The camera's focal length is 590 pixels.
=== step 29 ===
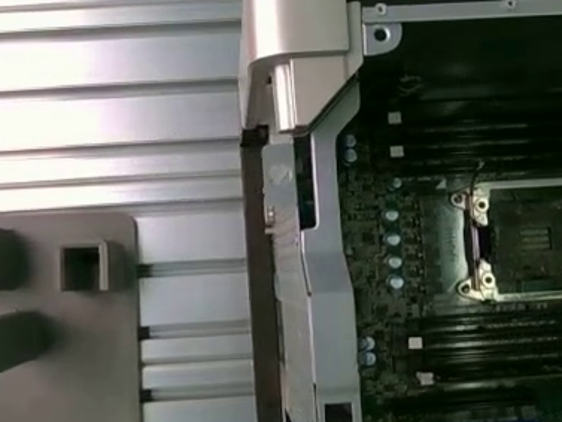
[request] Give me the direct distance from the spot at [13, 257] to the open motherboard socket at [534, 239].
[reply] roughly 0.328 m
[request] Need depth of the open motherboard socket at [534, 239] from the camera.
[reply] About 0.379 m from the camera.
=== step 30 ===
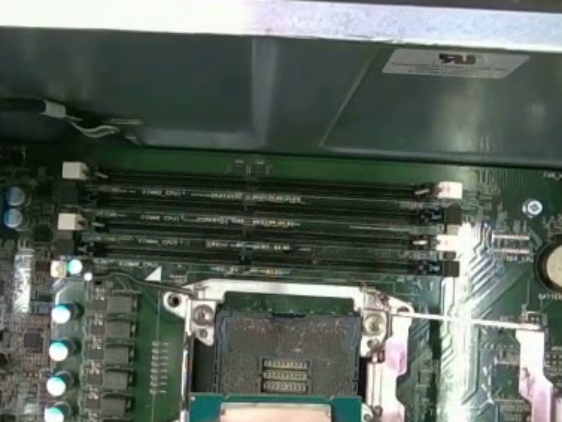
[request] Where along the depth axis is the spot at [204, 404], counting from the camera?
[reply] Around 0.150 m.
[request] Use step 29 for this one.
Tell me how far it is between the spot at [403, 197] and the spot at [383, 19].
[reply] 0.165 m
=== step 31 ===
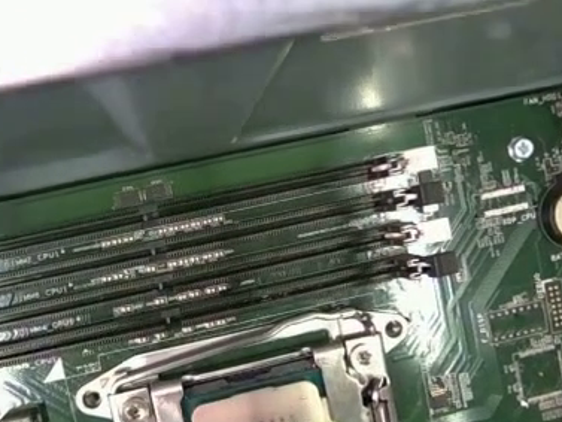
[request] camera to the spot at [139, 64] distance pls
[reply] 0.029 m, roughly.
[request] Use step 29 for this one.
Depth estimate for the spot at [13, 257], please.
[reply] Roughly 0.363 m from the viewpoint.
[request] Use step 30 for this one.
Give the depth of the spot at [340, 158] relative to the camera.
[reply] Somewhere near 0.251 m.
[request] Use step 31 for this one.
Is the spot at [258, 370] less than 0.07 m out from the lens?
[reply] no
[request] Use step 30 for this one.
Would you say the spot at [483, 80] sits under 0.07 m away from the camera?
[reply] no
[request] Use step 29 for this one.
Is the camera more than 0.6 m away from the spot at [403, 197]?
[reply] no
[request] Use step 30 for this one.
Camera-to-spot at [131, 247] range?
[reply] Looks like 0.242 m.
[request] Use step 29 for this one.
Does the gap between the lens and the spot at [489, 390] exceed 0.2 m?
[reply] yes
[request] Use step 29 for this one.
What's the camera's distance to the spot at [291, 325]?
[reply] 0.284 m from the camera.
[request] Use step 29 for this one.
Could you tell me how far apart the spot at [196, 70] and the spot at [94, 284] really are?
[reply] Around 0.154 m, point to point.
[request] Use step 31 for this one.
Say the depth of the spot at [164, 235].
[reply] 0.175 m from the camera.
